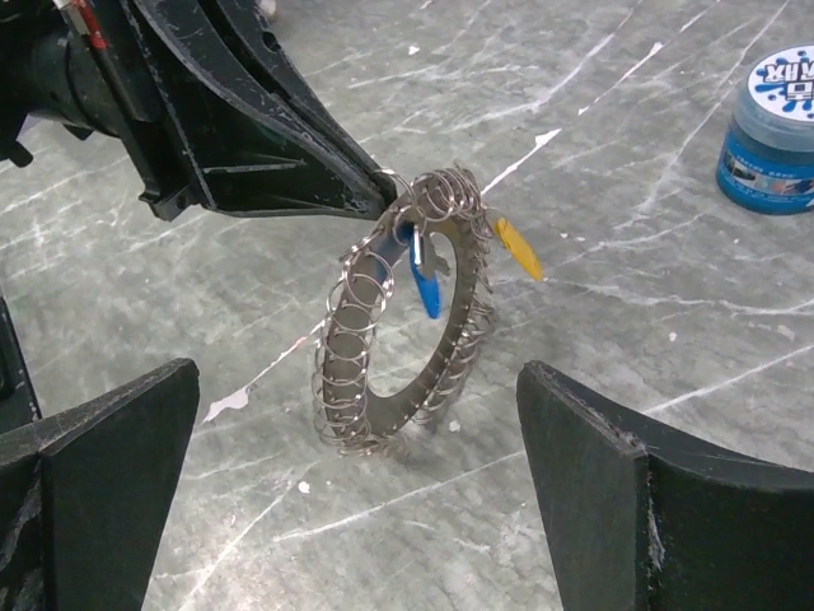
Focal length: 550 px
Prompt: Check whether the round blue jar sits less than 0.2 metres away from the jaw tips.
Response: no

